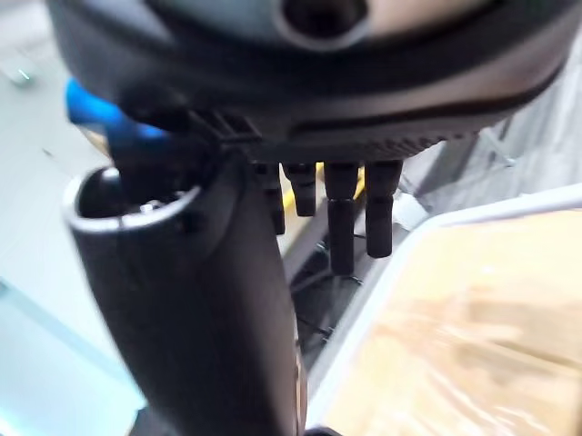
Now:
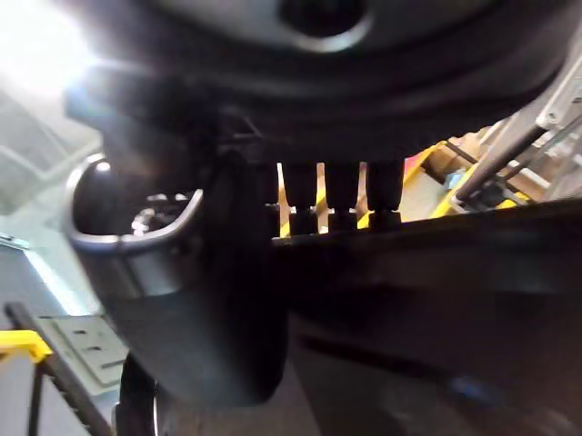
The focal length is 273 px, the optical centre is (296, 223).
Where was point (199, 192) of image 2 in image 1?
moved
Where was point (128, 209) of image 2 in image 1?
moved
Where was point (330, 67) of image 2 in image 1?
moved
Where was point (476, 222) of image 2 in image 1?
moved
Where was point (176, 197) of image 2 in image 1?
moved
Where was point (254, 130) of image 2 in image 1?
on the gripper
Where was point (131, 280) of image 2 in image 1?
on the gripper
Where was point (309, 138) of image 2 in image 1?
on the gripper
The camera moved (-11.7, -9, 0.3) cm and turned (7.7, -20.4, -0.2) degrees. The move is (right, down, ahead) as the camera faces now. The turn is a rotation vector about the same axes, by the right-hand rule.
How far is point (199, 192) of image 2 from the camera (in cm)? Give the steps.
Same point in image 1: it moved, so can't triangulate
Depth by eye ≈ 4.5 cm
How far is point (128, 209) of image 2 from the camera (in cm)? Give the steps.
Same point in image 1: it moved, so can't triangulate
Depth by eye ≈ 4.6 cm
